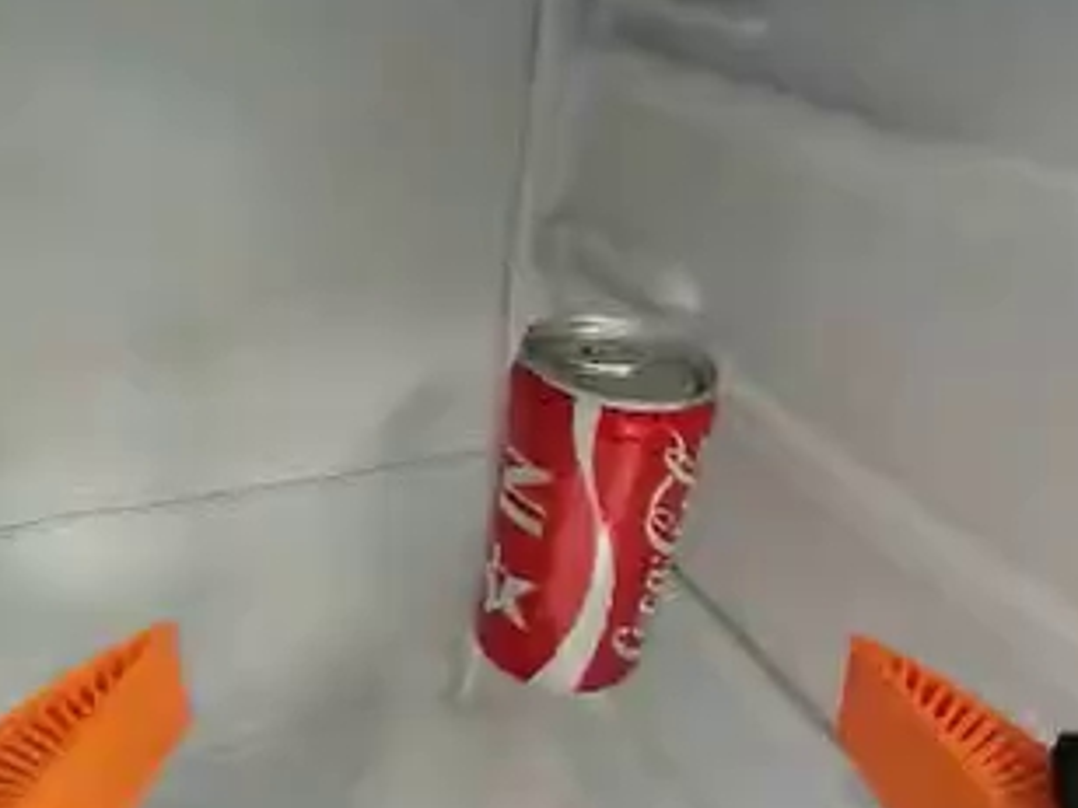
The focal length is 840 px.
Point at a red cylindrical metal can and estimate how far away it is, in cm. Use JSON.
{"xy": [614, 397], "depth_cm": 20.5}
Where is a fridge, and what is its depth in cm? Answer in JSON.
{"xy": [15, 82], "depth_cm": 23.5}
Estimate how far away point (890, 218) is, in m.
0.21
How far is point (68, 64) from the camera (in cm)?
23.9
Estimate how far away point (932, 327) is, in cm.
20.5
